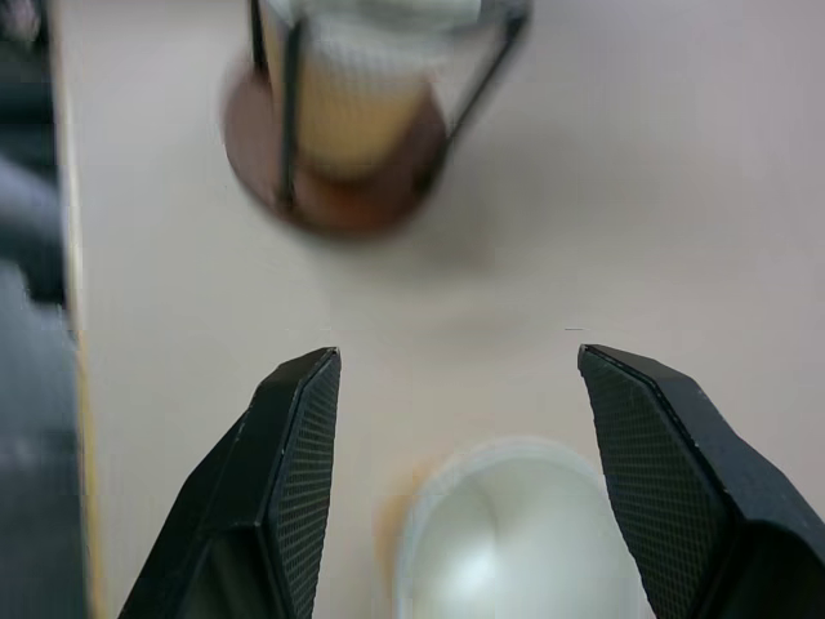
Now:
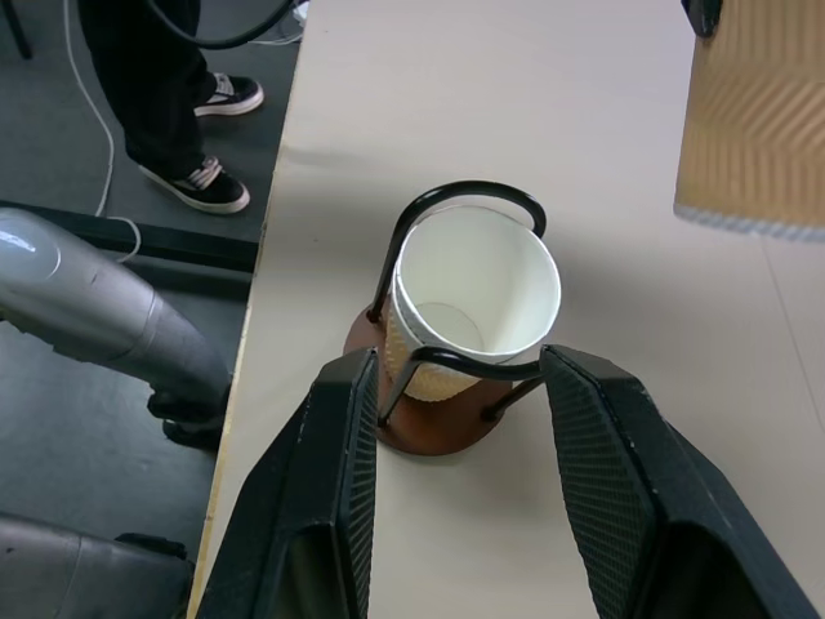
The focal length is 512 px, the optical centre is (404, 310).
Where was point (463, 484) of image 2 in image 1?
[403, 266]
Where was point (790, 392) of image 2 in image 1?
[742, 116]
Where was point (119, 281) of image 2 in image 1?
out of view
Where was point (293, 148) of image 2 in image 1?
out of view
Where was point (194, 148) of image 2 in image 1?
out of view
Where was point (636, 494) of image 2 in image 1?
on the gripper
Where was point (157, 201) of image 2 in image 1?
out of view
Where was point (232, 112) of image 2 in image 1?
out of view
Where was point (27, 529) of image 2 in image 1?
out of view
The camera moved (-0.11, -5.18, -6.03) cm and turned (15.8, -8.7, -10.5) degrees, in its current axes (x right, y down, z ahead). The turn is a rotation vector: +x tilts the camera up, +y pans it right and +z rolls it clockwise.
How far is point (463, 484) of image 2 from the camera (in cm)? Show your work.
Same point in image 1: (403, 266)
Lens distortion: small
Without the rotation = (403, 266) rotated by (-15.8, 8.7, 10.5) degrees = (477, 416)
Disparity in y = 416 - 484 = -68 px
Pixels from centre = 416 - 310 = 106 px
Depth = (focal length · move down - pixels from centre · move ahead) / disparity = (512 · (-5.18) - 106 · (-6.03)) / (-68) = (-2652.16 - (-639.18)) / (-68) = -2012.98 / (-68) = 29.6 cm
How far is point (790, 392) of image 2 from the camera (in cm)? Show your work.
Same point in image 1: (742, 116)
Lens distortion: small
Without the rotation = (742, 116) rotated by (-15.8, 8.7, 10.5) degrees = (865, 326)
Disparity in x = 865 - 790 = 75 px
Pixels from centre = 865 - 404 = 461 px
Depth = (focal length · move right - pixels from centre · move ahead) / disparity = (512 · (-0.11) - 461 · (-6.03)) / 75 = (-56.32 - (-2779.83)) / 75 = 2723.51 / 75 = 36.3 cm
